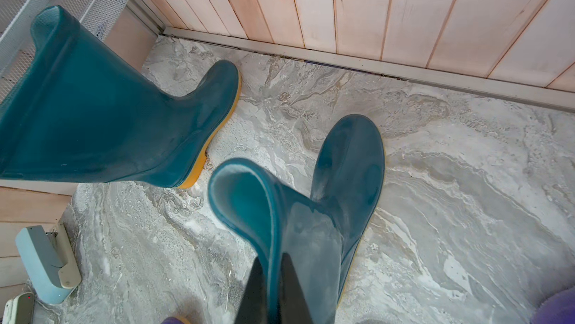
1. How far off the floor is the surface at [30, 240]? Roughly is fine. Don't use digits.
six centimetres
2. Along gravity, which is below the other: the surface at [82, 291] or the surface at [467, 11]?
the surface at [82, 291]
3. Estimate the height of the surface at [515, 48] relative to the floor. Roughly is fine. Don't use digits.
five centimetres
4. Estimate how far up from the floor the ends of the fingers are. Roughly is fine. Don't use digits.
twenty-six centimetres
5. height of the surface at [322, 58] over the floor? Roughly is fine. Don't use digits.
zero centimetres
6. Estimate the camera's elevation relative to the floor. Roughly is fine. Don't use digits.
thirty-six centimetres
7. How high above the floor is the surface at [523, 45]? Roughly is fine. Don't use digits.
five centimetres
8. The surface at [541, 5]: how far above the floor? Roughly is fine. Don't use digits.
ten centimetres
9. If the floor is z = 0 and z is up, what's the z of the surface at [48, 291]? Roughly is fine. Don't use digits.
five centimetres
